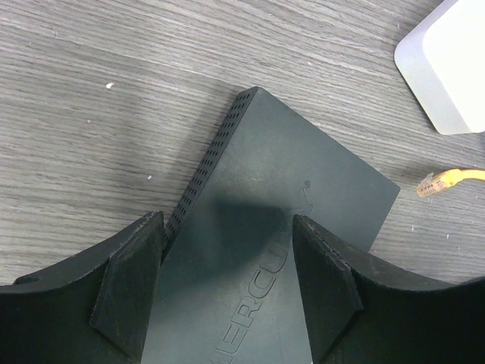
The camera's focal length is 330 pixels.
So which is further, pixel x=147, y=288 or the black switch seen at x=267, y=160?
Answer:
The black switch seen at x=267, y=160.
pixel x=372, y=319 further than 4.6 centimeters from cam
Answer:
Yes.
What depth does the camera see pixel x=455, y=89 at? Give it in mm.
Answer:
About 186 millimeters from the camera.
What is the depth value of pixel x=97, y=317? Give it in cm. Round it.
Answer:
Maybe 8 centimeters.
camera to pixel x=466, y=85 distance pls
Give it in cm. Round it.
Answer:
Depth: 19 centimeters.
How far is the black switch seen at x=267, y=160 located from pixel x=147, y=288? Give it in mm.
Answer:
roughly 73 millimeters
